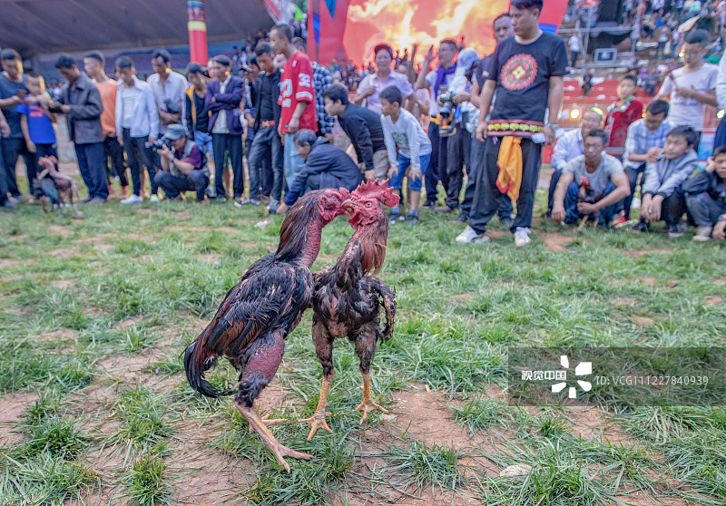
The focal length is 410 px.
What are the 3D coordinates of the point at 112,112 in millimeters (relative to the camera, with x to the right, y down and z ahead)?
(-4880, -2737, 8000)

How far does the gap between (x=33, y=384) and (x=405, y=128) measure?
4.85 m

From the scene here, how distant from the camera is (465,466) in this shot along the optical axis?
6.23 feet

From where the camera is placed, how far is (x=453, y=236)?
528 cm

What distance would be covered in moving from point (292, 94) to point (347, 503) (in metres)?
5.48

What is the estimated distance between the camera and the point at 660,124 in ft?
20.3

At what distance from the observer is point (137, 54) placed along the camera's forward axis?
23250 mm

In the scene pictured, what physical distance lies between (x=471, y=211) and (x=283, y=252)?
369cm

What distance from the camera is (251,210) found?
6855 mm

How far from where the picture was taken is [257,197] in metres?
7.96

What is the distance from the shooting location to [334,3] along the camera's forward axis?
53.3 ft

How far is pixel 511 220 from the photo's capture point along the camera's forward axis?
6336 millimetres

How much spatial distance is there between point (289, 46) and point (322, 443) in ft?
18.8

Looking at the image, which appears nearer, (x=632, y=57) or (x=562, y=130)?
(x=562, y=130)

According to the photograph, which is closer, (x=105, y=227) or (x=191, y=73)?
(x=105, y=227)

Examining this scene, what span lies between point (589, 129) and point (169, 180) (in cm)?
728

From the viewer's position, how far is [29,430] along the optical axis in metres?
2.07

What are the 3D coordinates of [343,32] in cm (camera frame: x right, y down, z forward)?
(-81, -922, 1711)

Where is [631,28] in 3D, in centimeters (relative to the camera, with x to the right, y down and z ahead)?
(1390, -1165, 2125)

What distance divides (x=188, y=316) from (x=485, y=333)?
2273 millimetres

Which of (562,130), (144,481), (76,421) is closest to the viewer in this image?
(144,481)

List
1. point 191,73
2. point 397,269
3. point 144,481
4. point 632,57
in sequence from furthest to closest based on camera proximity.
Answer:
point 632,57 → point 191,73 → point 397,269 → point 144,481

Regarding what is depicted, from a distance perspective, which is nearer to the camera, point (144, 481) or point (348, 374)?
point (144, 481)
